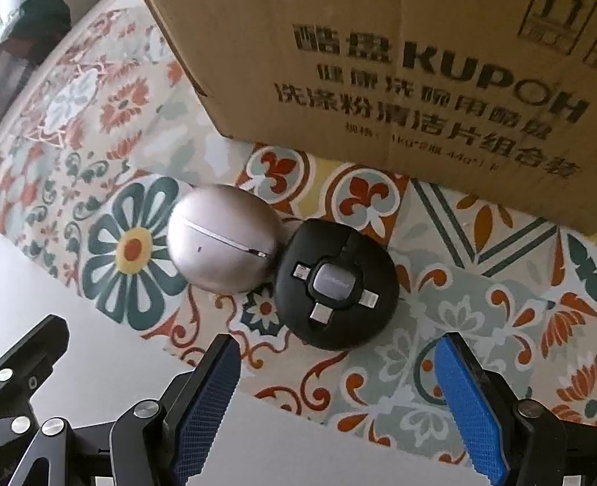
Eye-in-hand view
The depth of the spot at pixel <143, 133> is 22.6 cm.
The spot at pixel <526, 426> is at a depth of 6.0 cm.
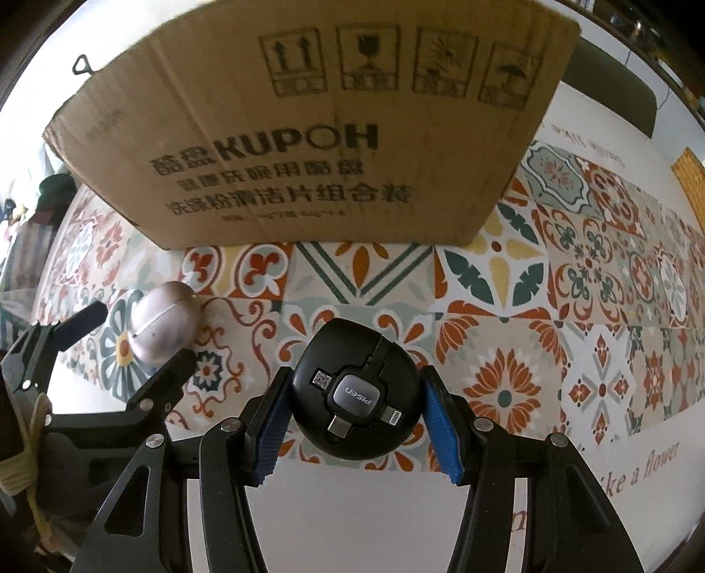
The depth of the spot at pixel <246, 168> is 10.1 cm.
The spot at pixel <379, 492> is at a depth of 12.3 cm.
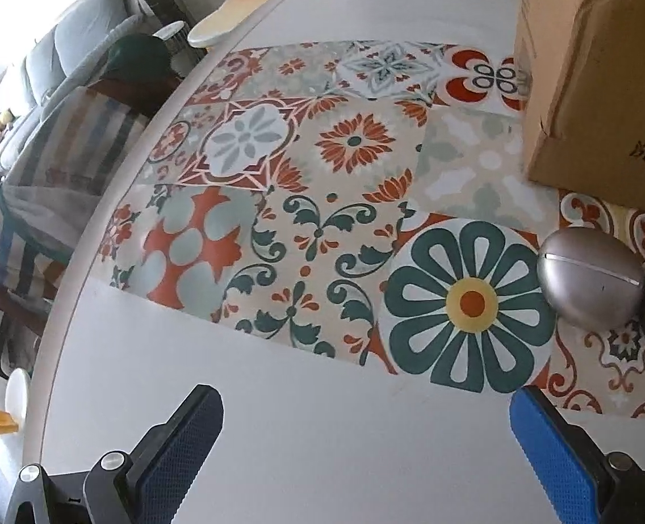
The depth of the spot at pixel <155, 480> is 6.4 cm.
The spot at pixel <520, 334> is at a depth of 14.8 cm.
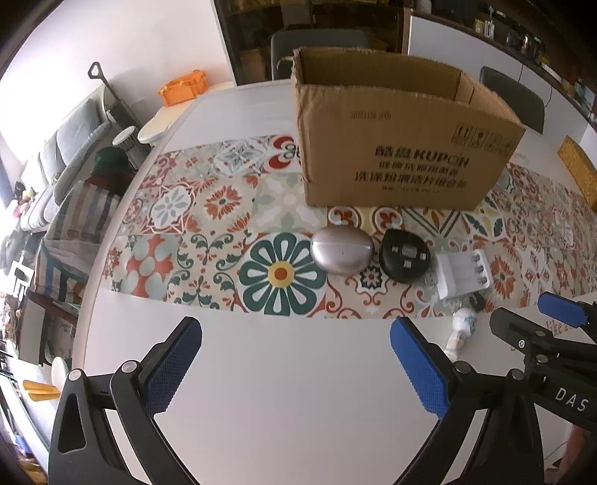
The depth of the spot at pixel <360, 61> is 20.0 cm.
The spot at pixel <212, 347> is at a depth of 20.4 cm.
